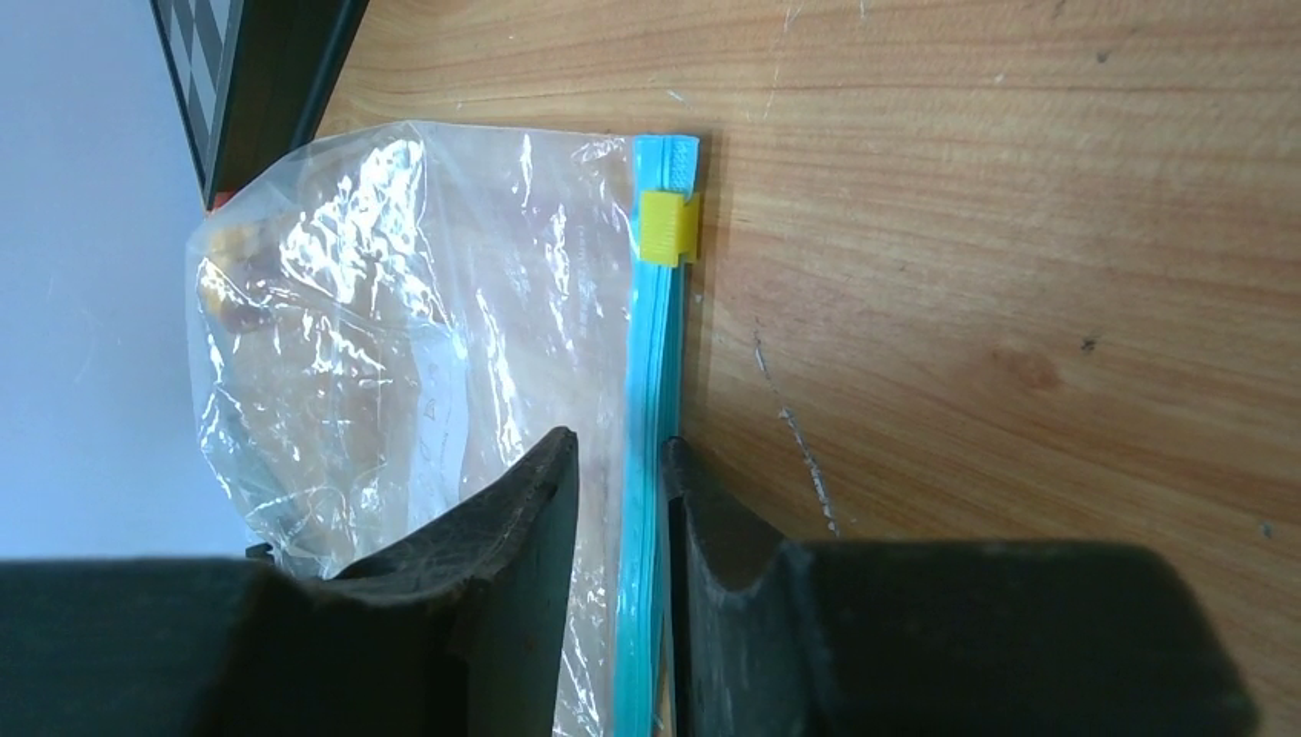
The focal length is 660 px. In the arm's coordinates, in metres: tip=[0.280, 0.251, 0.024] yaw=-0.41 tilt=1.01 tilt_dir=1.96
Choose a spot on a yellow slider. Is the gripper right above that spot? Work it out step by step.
Yellow slider: pixel (669, 228)
Spot straight below the gripper: (634, 439)
Error right in the image ≈ 0.013 m
Error up in the image ≈ 0.048 m
Image right, in the arm's axes = (cos(yaw), sin(yaw)) = (cos(-0.41), sin(-0.41)) = (0.917, -0.399)
Image up, in the arm's axes = (-sin(yaw), cos(yaw)) = (0.399, 0.917)
Move = error right × image right + error up × image up = 0.013 × (0.917, -0.399) + 0.048 × (0.399, 0.917) = (0.031, 0.039) m
Target = tip + move = (0.280, 0.251) + (0.031, 0.039) = (0.311, 0.290) m
Length of the move = √(0.031² + 0.039²) = 0.050 m
Lined up (within 0.02 m)? 0.050 ≥ 0.02, so no
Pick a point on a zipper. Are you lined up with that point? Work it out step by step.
Zipper: pixel (652, 369)
Spot straight below the gripper: (634, 439)
Error right in the image ≈ 0.006 m
Error up in the image ≈ 0.018 m
Image right, in the arm's axes = (cos(yaw), sin(yaw)) = (cos(-0.41), sin(-0.41)) = (0.917, -0.399)
Image up, in the arm's axes = (-sin(yaw), cos(yaw)) = (0.399, 0.917)
Move = error right × image right + error up × image up = 0.006 × (0.917, -0.399) + 0.018 × (0.399, 0.917) = (0.013, 0.014) m
Target = tip + move = (0.280, 0.251) + (0.013, 0.014) = (0.293, 0.265) m
Length of the move = √(0.013² + 0.014²) = 0.019 m
Lined up (within 0.02 m)? 0.019 < 0.02, so yes
